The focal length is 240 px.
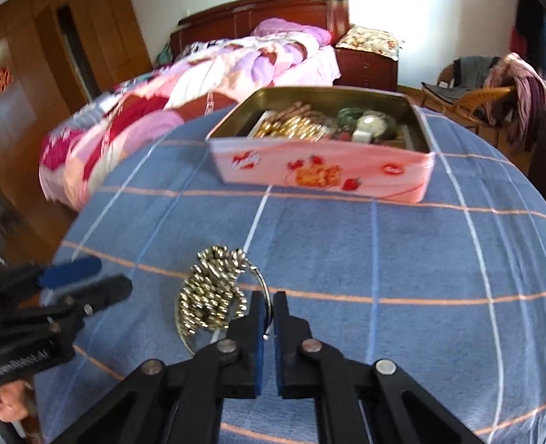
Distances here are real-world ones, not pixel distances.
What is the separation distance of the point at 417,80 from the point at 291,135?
242.8 centimetres

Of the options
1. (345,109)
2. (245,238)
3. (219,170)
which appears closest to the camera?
(245,238)

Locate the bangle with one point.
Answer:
[262, 284]

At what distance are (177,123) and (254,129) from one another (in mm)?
368

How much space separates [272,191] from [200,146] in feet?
0.440

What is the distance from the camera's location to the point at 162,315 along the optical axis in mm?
144

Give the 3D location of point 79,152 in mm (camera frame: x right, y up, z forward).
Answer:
(-765, 294, 703)

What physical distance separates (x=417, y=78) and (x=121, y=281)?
260.6 cm

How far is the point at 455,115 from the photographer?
76.3 centimetres

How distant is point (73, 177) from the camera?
69.0cm

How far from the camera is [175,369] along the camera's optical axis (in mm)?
65

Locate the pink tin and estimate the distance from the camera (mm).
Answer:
(323, 174), 192 mm

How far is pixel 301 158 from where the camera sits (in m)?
0.188

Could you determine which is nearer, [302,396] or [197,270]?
[302,396]

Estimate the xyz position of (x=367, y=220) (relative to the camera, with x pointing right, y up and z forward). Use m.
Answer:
(0.072, 0.002, 0.174)

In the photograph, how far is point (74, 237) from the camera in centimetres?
20.8

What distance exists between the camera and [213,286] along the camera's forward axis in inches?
5.59

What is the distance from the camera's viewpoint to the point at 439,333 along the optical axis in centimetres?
10.7

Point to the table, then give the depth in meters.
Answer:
[430, 264], 0.139 meters

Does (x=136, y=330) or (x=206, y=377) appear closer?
(x=206, y=377)
